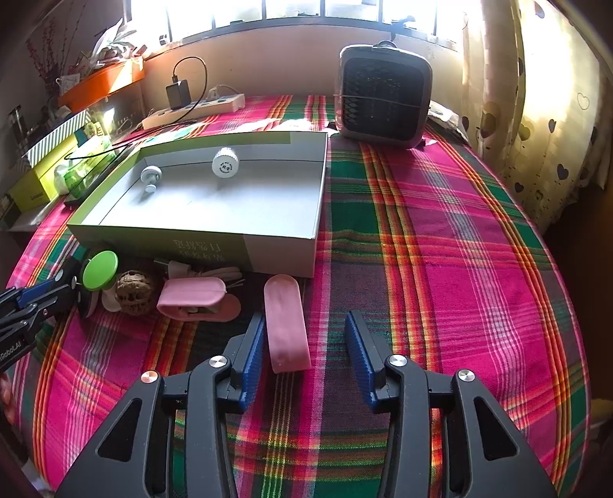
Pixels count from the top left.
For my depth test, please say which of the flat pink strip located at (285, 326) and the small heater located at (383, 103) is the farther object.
the small heater
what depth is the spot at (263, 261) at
13.7cm
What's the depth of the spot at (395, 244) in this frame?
16.2cm
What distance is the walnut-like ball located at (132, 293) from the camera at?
11.3cm
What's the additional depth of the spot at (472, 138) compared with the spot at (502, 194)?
13.5cm
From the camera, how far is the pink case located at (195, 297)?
11.1cm
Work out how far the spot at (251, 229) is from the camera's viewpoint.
17.2cm
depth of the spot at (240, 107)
40.6cm
